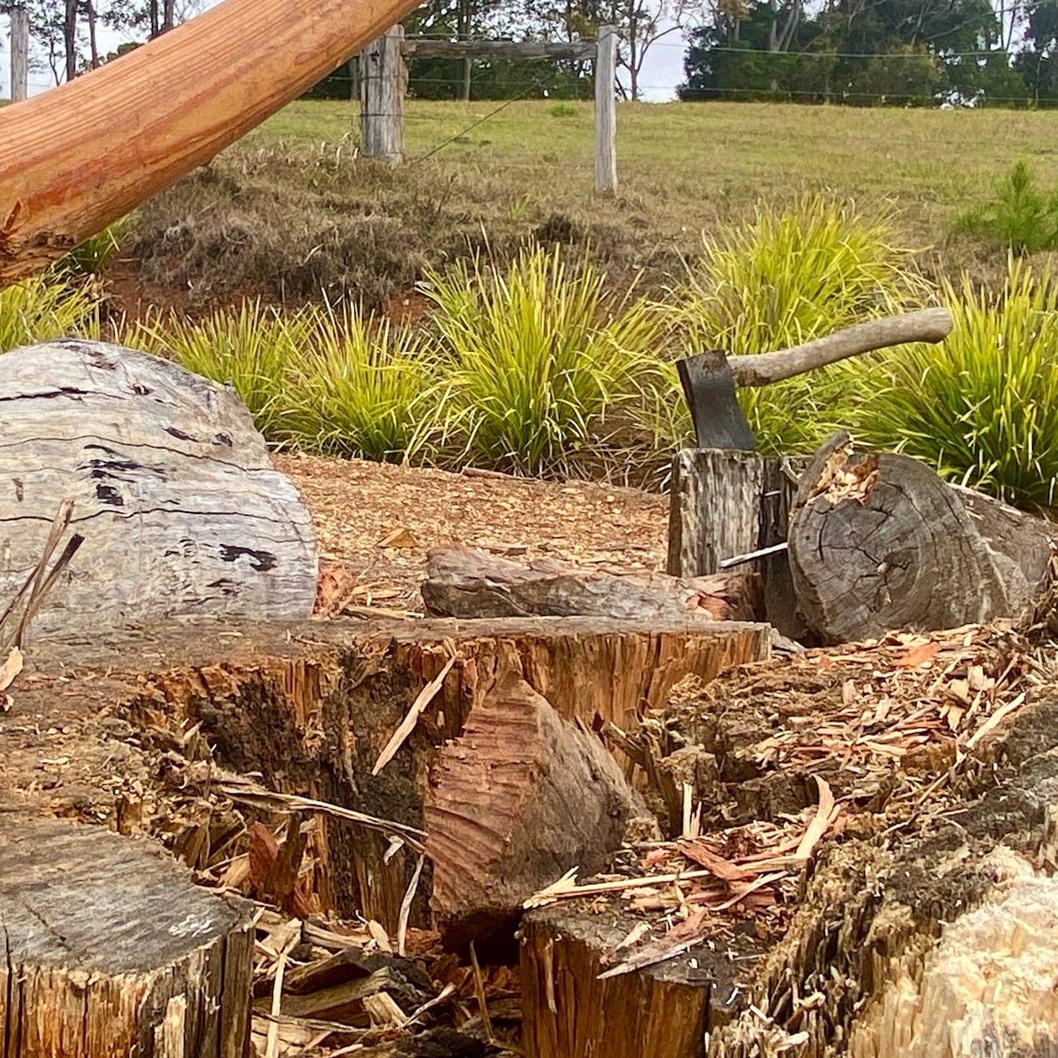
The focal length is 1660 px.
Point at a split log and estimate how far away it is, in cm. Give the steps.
Pixel: (571, 592)
Edge pixels: (421, 583), (747, 602)
Apparent size = sqrt((747 - 421)^2 + (602 - 583)^2) = 327 px
Actual size: about 42.9 cm
Distance = focal length * actual size / apparent size = 1660 * 42.9 / 327 = 217.8 cm
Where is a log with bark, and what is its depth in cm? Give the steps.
Pixel: (903, 547)
Edge pixels: (787, 526), (1045, 571)
Apparent size = sqrt((1045 - 787)^2 + (571 - 526)^2) = 262 px
Actual size: about 40.1 cm
Distance = focal length * actual size / apparent size = 1660 * 40.1 / 262 = 254.1 cm
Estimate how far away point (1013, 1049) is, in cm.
81.3
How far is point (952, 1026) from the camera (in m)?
0.820
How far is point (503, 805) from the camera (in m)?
1.223
